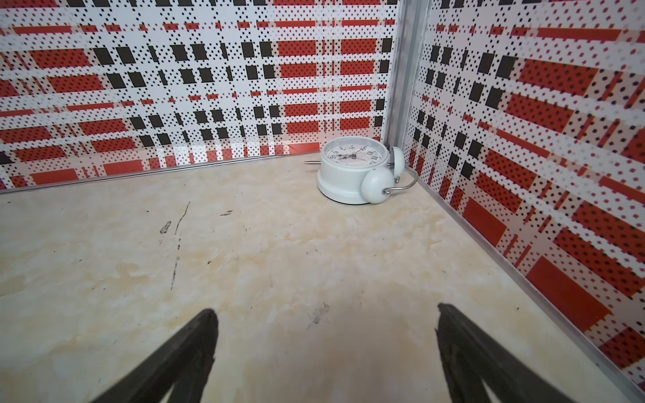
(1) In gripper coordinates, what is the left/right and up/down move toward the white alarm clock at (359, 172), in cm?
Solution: The sideways and vertical offset from the gripper's axis to the white alarm clock at (359, 172) is 4.7 cm right and 2.1 cm down.
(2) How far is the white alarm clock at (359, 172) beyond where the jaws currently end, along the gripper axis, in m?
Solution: 0.230 m forward.
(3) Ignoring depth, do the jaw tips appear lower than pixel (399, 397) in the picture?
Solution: No.
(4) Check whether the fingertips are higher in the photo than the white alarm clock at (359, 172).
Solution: No.
